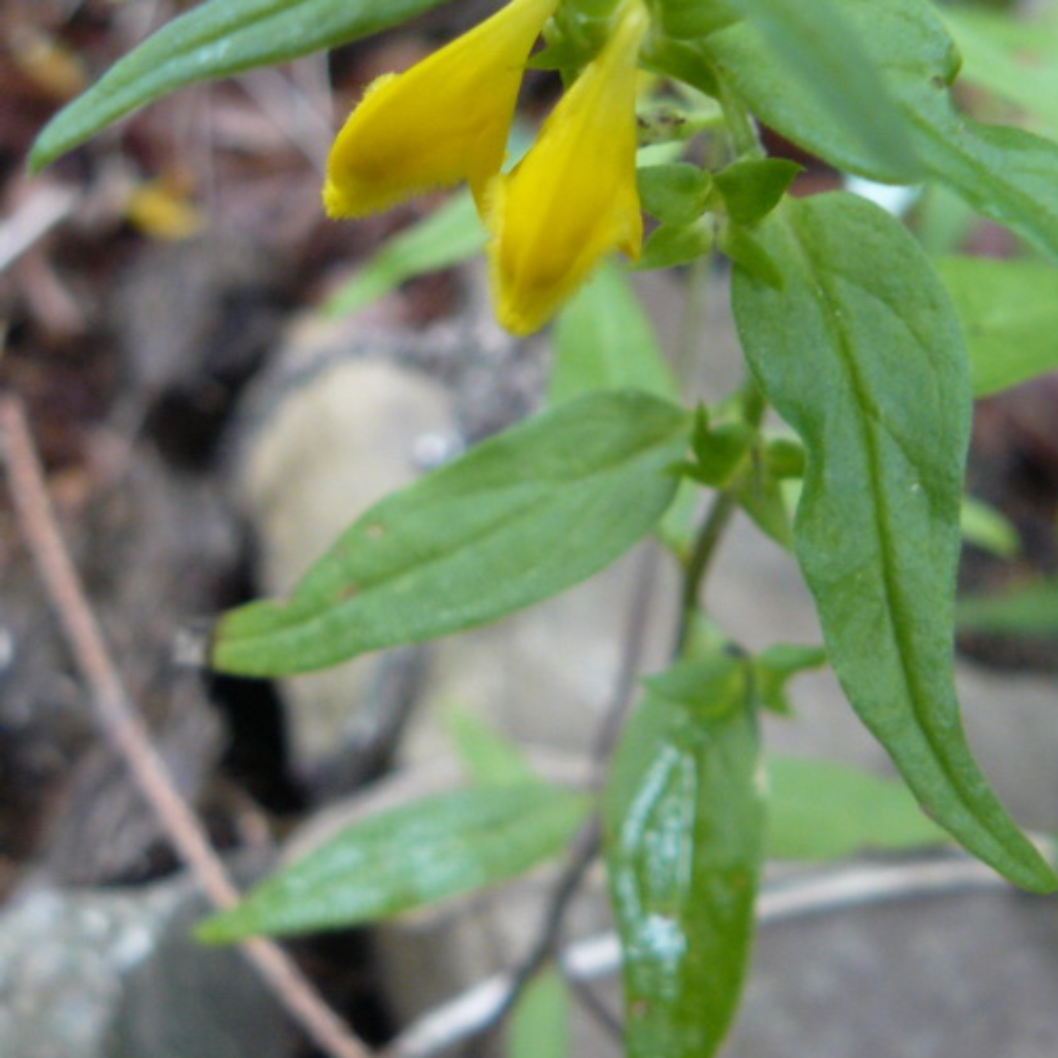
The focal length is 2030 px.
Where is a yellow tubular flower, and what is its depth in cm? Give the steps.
Position in the image: (571, 186)
Edge pixels: (516, 333), (642, 5)
Span in pixels = √((642 - 516)² + (333 - 5)²) = 351 px
Actual span ≈ 1.6 cm
Distance from the camera = focal length · actual span / span in pixels = 2030 · 1.6 / 351 = 9.3 cm
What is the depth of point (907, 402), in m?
0.096
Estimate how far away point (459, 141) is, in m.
0.097
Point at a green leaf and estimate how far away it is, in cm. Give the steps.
Position in the image: (878, 489)
Edge pixels: (821, 198), (1004, 873)
Span in pixels = √((1004 - 821)² + (873 - 198)²) = 699 px
Actual span ≈ 3.3 cm
Distance from the camera = focal length · actual span / span in pixels = 2030 · 3.3 / 699 = 9.6 cm
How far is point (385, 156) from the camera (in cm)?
9.6
